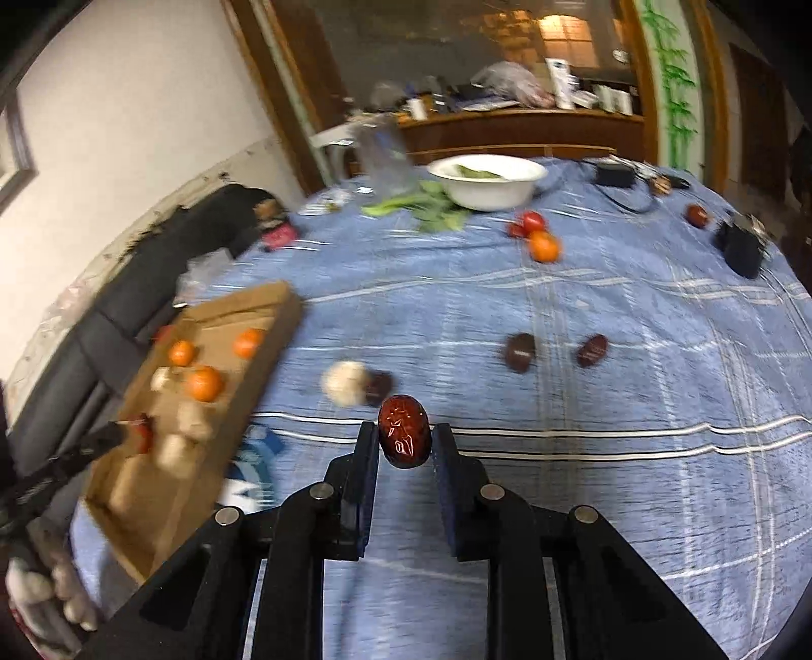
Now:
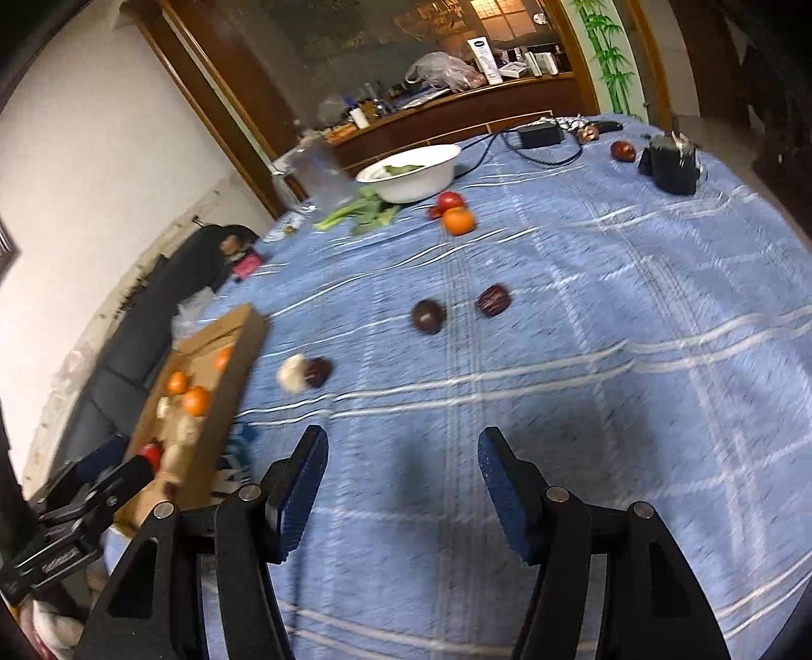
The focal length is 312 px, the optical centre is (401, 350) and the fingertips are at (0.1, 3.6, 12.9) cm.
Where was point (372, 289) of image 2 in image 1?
[442, 300]
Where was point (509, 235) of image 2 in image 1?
[598, 278]
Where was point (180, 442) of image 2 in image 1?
[184, 432]
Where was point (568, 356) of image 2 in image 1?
[659, 428]
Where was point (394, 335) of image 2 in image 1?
[474, 364]
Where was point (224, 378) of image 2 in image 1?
[251, 367]
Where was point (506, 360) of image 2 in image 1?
[602, 421]
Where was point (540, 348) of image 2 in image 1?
[634, 413]
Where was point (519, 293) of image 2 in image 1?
[613, 347]
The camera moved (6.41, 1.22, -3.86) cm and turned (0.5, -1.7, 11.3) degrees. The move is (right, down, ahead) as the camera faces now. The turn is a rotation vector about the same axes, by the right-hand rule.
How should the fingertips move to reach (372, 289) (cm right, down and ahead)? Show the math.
In image 1: (442, 300)
Lens distortion: small
Without the rotation = (442, 300) rotated by (-0.5, 1.7, -11.3) degrees = (441, 295)
Parallax in x = 441 - 372 = 69 px
Pixels from centre = 441 - 401 = 40 px
Depth = (focal length × move right - pixels from centre × move ahead) / parallax = (312 × 6.41 - 40 × (-3.86)) / 69 = (1999.92 - (-154.4)) / 69 = 2154.32 / 69 = 31.2 cm
Right of the camera = (x - centre x) × depth / focal length = (372 - 401) × 31.2 / 312 = -2.9 cm
Down from the camera = (y - centre y) × depth / focal length = (289 - 350) × 31.2 / 312 = -6.1 cm
From the fingertips = (right, down, depth) - fingertips = (-2.9, -6.1, 31.2) - (0.1, 3.6, 12.9) = (-3.0, -9.7, 18.3) cm
Between the fingers? no
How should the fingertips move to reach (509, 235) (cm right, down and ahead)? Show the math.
In image 1: (598, 278)
Lens distortion: too large to triangulate
Depth ≈ 26.5 cm
Right of the camera ≈ 10.1 cm
Down from the camera ≈ -10.8 cm
From the fingertips = (right, down, depth) - fingertips = (10.1, -10.8, 26.5) - (0.1, 3.6, 12.9) = (10.0, -14.4, 13.6) cm
Between the fingers? no
